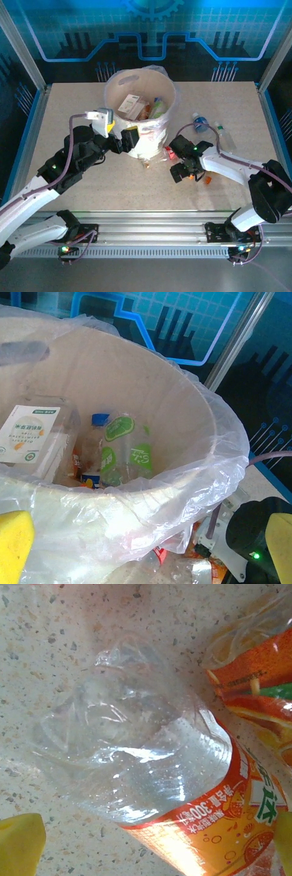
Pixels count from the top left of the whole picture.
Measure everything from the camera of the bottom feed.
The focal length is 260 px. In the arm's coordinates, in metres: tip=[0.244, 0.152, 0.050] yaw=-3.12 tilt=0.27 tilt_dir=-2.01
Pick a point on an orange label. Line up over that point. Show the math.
Orange label: at (212, 832)
Spot straight below the gripper: (158, 825)
Gap right in the image ≈ 0.016 m
Gap up in the image ≈ 0.005 m (measured parallel to the ground, though from here the point appears below the landing spot)
Image right, in the arm's axes = (cos(yaw), sin(yaw)) = (cos(-3.12), sin(-3.12)) = (-1.000, -0.022)
Image up, in the arm's axes = (-sin(yaw), cos(yaw)) = (0.022, -1.000)
Move = gap right × image right + gap up × image up = 0.016 × (-1.000, -0.022) + 0.005 × (0.022, -1.000) = (-0.016, -0.005) m
Goal = tip + move = (0.244, 0.152) + (-0.016, -0.005) = (0.228, 0.147) m
Distance to move = √((-0.016)² + (-0.005)²) = 0.017 m
Lined up already (within 0.02 m)? 0.017 < 0.02, so yes
